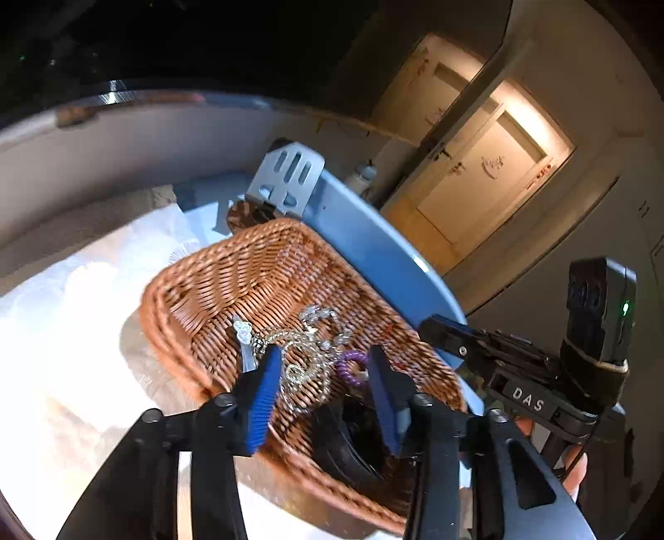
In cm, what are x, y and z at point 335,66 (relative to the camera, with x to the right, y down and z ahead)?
(0.9, -20.2, 17.5)

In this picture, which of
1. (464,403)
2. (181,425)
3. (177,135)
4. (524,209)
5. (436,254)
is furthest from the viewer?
(436,254)

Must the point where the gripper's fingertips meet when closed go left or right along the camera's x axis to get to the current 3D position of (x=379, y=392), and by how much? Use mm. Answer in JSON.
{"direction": "right", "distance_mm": 22}

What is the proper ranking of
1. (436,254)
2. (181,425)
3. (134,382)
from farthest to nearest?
(436,254) > (134,382) > (181,425)

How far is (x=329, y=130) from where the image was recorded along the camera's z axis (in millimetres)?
452

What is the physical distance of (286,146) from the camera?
270 mm

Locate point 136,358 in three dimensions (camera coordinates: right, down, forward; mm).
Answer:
(-149, 59, 155)

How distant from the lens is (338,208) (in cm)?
35.3

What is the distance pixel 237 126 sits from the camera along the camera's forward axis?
274mm

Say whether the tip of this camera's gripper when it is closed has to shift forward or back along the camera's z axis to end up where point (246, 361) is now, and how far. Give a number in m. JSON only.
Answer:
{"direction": "forward", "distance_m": 0.055}

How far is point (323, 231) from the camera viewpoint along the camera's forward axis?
38.0 centimetres

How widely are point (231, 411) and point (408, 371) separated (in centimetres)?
23.7

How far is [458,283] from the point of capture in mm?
2254

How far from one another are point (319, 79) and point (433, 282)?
11.21 inches

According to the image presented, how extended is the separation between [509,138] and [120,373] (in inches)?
153.10

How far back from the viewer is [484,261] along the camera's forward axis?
201.7cm

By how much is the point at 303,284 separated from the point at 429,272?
0.18 m

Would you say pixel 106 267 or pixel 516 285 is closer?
pixel 106 267

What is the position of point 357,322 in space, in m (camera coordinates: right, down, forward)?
(0.032, 0.040, 0.270)

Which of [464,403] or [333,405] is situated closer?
[333,405]

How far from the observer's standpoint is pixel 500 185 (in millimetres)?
2683

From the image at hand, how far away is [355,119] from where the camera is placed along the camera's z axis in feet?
0.97

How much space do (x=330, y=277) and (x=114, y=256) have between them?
0.22 metres

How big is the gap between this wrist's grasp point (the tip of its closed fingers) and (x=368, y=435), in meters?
0.10

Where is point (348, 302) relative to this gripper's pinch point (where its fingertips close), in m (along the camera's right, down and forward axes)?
(0.024, -0.015, 0.138)

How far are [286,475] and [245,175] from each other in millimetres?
403
